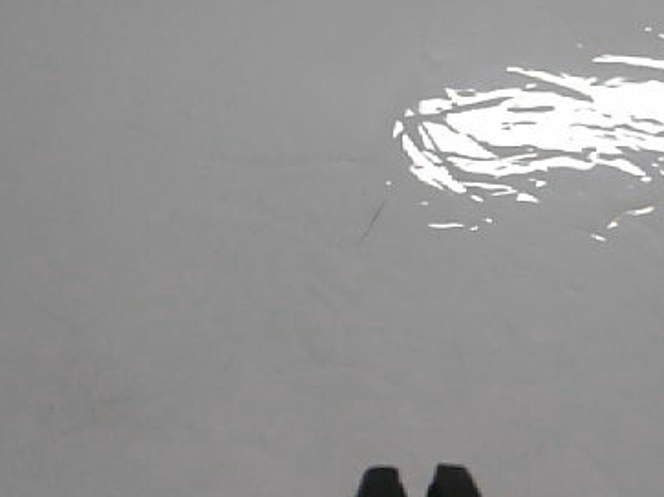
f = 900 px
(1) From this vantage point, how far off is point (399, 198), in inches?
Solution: 11.2 inches.
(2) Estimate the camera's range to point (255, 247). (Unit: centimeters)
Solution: 28.4 centimeters.
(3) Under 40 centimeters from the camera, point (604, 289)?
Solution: Yes.
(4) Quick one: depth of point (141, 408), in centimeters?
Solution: 26.8 centimeters.
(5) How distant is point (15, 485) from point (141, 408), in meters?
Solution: 0.039 meters.
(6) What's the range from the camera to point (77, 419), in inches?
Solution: 10.6 inches.
